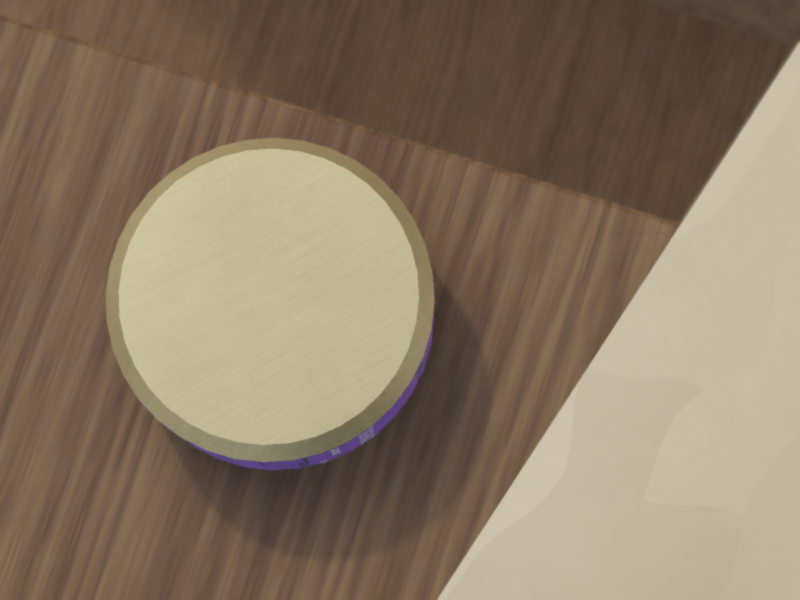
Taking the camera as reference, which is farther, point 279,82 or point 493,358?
point 279,82

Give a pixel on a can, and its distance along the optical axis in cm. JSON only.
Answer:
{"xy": [271, 303], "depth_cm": 43.9}

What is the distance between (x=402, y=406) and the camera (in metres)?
0.469

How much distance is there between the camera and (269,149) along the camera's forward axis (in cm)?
44.6

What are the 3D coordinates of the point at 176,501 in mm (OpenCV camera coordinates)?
(-61, 55, 466)

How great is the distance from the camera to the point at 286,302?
43.9 cm

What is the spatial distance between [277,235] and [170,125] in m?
0.062

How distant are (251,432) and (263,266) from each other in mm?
43

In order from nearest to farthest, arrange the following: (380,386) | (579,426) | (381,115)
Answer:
1. (380,386)
2. (579,426)
3. (381,115)

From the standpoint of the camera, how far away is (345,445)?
0.442 meters

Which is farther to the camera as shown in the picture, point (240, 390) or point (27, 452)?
point (27, 452)

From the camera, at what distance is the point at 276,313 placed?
17.27 inches

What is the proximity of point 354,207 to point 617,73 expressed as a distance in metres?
0.857

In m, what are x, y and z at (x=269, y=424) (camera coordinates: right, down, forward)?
(-0.033, 0.031, 0.434)

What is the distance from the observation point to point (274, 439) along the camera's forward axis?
433 millimetres

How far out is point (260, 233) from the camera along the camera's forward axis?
0.442 m

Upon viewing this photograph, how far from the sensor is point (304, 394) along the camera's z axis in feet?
1.427

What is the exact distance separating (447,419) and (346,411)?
0.143 ft
